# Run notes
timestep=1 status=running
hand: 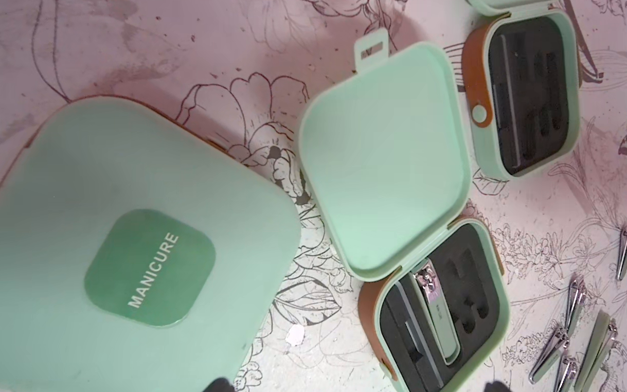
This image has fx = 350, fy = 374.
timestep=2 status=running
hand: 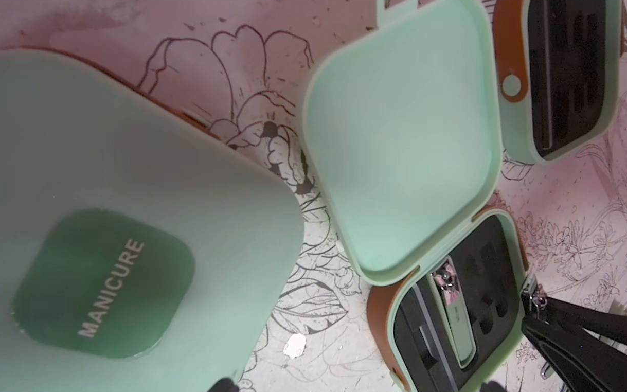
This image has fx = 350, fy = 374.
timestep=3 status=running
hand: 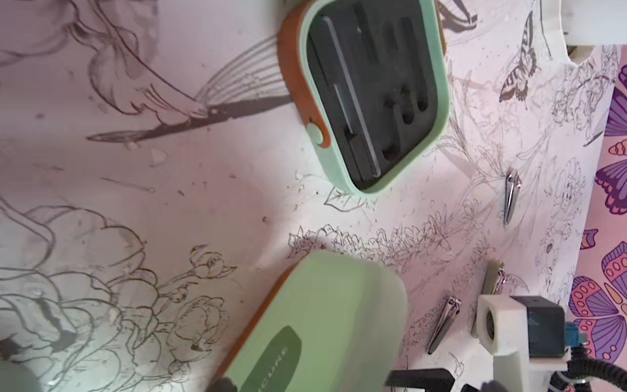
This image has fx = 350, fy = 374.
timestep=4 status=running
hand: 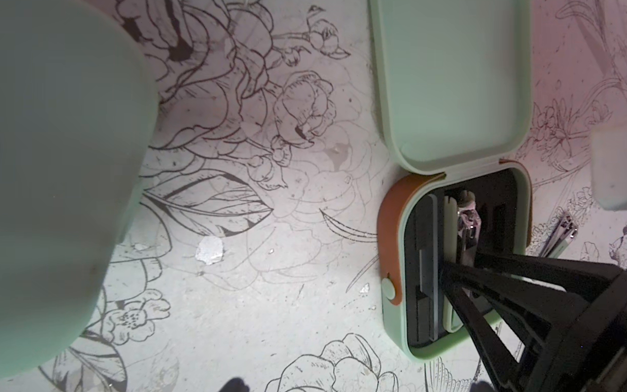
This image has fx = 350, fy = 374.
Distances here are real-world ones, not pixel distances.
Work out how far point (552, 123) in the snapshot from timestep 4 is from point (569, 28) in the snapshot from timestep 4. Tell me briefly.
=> Just about 59 millimeters.
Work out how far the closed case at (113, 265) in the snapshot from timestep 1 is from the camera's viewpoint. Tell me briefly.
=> Depth: 143 millimeters.
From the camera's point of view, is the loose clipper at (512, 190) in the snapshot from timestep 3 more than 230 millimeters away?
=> Yes.
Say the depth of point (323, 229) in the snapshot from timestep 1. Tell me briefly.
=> Maybe 204 millimeters.
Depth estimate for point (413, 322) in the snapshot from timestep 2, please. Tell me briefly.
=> Around 184 millimeters.
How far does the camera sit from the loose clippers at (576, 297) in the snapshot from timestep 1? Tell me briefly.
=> Approximately 306 millimeters.
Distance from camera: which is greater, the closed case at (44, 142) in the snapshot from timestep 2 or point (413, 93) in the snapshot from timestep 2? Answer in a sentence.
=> Point (413, 93) in the snapshot from timestep 2 is further.
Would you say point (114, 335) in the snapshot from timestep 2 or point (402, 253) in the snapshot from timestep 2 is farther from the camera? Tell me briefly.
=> Farther: point (402, 253) in the snapshot from timestep 2
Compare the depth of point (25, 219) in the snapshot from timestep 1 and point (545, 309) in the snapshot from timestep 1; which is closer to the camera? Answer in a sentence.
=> It looks like point (25, 219) in the snapshot from timestep 1 is nearer.
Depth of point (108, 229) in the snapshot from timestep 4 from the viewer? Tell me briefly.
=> About 116 millimeters.
